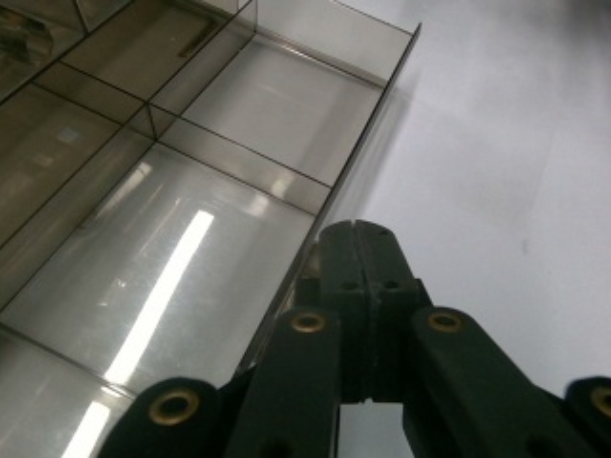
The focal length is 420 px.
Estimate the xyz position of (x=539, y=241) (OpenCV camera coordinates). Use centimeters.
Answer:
(8.5, 0.5, 14.8)

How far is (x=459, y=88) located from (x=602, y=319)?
110mm

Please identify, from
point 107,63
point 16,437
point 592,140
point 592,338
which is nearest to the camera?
point 16,437

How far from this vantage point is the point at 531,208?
0.156 m

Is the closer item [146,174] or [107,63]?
[146,174]

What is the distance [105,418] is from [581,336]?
0.467ft

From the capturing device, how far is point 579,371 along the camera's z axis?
126mm

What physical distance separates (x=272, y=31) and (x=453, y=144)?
9.4 centimetres

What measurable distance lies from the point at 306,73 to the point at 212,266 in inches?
3.76

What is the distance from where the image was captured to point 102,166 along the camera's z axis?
13.7 cm

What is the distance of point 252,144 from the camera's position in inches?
5.98

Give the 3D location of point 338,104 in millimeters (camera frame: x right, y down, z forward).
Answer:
(14, -51, 169)

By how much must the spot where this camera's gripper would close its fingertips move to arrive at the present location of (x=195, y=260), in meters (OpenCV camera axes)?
(-0.045, 0.002, 0.013)

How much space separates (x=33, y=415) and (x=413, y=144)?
0.485 feet

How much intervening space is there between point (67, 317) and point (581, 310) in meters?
0.159

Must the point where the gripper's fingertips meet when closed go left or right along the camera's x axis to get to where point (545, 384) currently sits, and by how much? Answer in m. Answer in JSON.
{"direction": "right", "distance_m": 0.060}

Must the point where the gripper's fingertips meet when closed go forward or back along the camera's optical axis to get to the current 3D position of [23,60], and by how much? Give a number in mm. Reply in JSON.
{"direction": "back", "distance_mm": 22}

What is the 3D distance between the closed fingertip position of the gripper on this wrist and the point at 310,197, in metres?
0.037

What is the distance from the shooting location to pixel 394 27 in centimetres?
20.0

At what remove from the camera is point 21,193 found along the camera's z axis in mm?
128

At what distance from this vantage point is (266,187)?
5.64 inches

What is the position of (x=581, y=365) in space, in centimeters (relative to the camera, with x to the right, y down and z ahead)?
(8.6, 4.3, 12.7)

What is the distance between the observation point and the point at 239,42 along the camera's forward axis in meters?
0.178

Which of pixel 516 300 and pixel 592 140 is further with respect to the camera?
pixel 592 140

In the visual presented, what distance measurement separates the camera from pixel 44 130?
141 mm

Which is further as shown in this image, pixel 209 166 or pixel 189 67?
pixel 189 67

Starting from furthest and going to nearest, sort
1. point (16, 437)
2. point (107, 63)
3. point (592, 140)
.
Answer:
1. point (592, 140)
2. point (107, 63)
3. point (16, 437)
